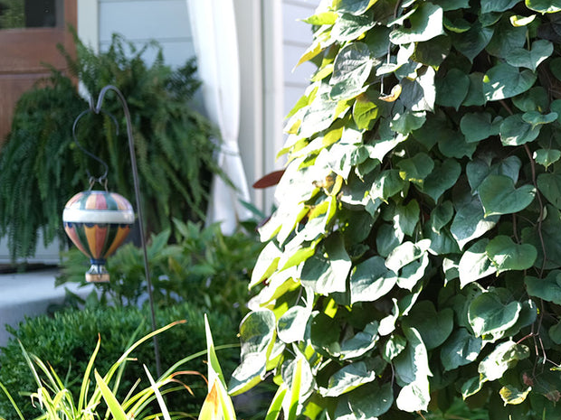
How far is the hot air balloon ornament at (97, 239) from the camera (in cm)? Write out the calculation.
Endpoints: (98, 190), (98, 283)
Physical span: about 25.0 cm
Span in pixels = 283 - 190 = 93 px
Focal length: about 1110 px
Distance from the camera = focal length * physical span / span in pixels = 1110 * 25.0 / 93 = 298.4 cm
